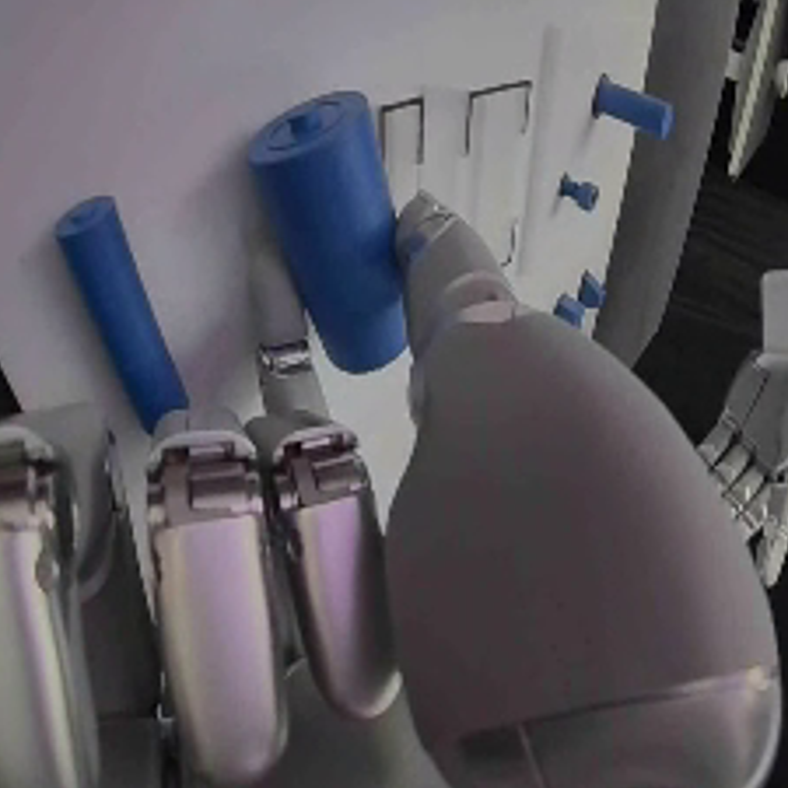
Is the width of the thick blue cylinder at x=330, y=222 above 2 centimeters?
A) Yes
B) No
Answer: A)
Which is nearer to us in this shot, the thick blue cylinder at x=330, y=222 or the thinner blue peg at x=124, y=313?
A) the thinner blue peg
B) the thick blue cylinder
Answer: A)
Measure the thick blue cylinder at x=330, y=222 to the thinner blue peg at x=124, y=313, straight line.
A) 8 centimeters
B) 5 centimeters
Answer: B)
